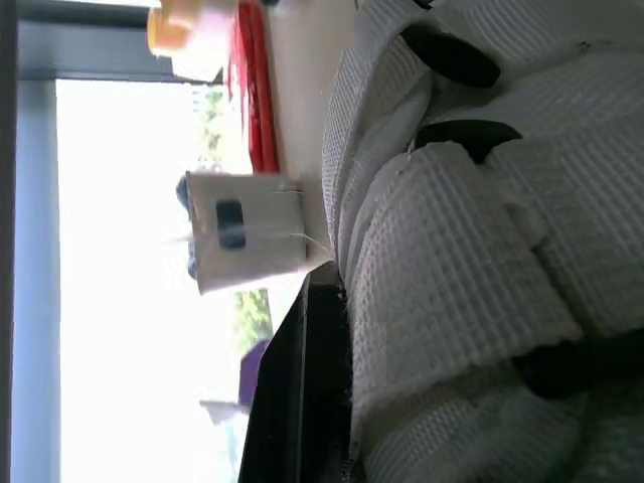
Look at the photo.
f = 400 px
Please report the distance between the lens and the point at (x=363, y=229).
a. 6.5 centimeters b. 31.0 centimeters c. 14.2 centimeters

a

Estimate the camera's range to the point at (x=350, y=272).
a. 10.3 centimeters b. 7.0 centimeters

b

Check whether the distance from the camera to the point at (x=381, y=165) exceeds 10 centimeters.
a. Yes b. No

b

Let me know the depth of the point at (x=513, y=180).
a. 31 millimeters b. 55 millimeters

b

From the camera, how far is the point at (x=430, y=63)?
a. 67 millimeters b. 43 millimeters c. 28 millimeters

a

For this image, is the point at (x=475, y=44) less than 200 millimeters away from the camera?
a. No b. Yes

b

